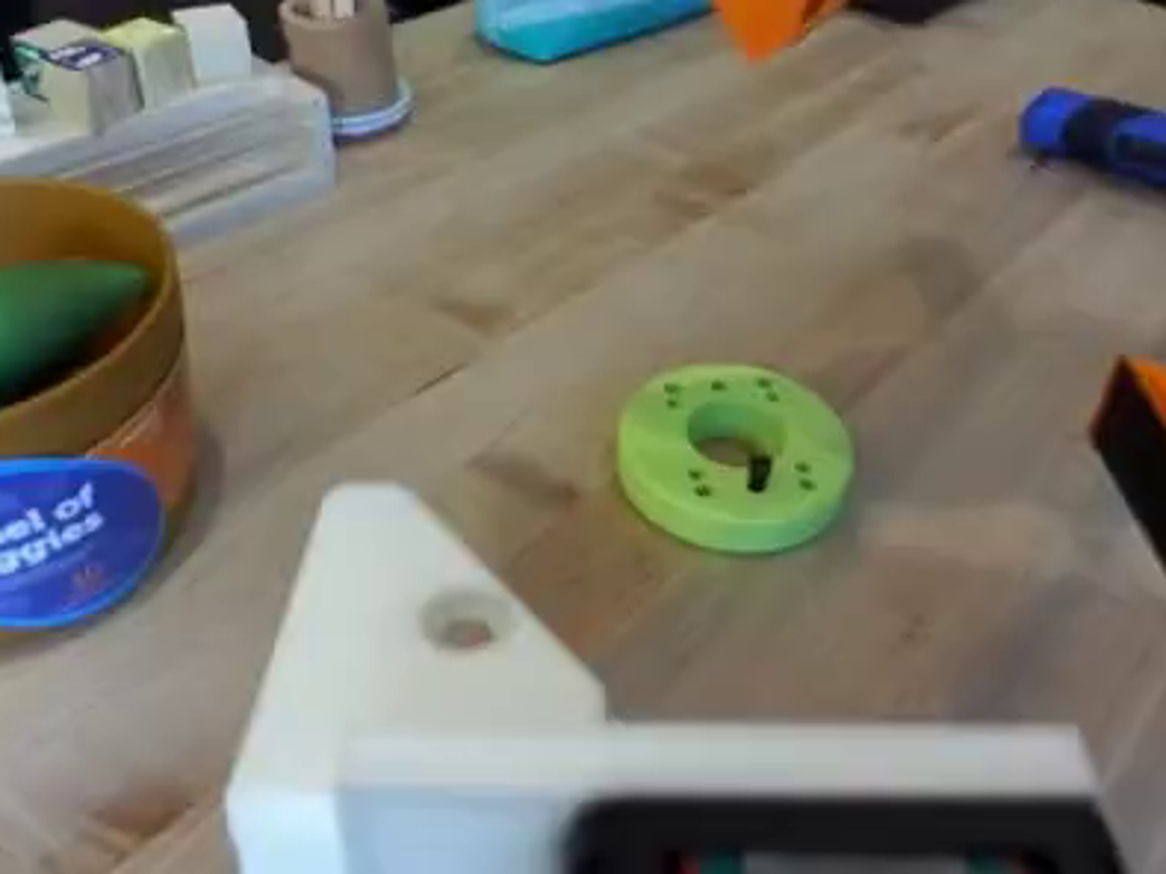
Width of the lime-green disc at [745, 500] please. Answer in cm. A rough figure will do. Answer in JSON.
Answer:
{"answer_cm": 9}
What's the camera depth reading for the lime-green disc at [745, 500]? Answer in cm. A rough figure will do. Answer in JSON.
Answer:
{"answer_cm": 38}
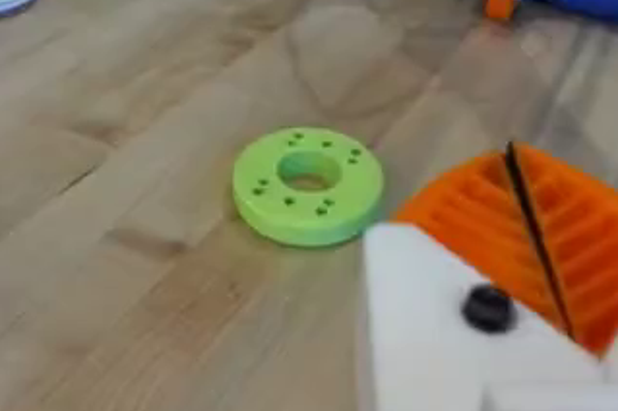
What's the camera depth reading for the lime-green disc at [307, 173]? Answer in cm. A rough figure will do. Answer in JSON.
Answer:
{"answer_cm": 43}
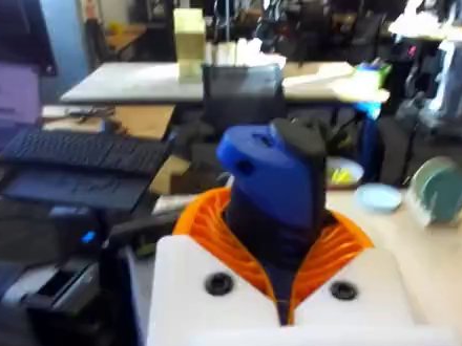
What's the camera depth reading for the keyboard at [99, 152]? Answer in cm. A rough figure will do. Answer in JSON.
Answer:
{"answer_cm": 105}
